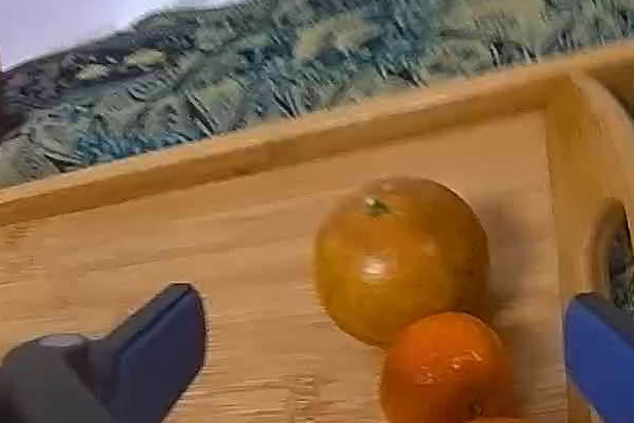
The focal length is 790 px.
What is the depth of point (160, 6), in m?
0.657
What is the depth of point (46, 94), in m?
0.550
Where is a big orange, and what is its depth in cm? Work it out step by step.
Location: (402, 258)
Edge pixels: (313, 287), (484, 230)
Size in the image = √((484 − 313)² + (287 − 230)²) = 180 px
Actual size ≈ 5.4 cm
Distance from the camera = focal length × actual size / size in the image = 790 × 5.4 / 180 = 23.7 cm
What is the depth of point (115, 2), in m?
0.669
